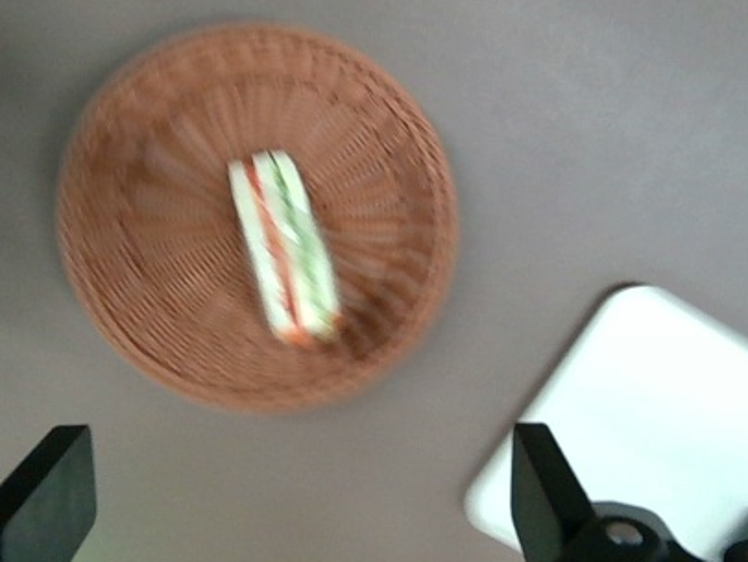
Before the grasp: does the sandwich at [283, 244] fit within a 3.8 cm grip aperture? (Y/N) N
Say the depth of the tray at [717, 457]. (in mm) That's 646 mm.
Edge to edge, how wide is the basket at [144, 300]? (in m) About 0.290 m.
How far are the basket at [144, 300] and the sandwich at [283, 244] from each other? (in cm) Just about 14.7 cm.
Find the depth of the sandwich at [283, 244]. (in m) 0.498 m, roughly.
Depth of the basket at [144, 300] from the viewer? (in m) 0.567 m or so.
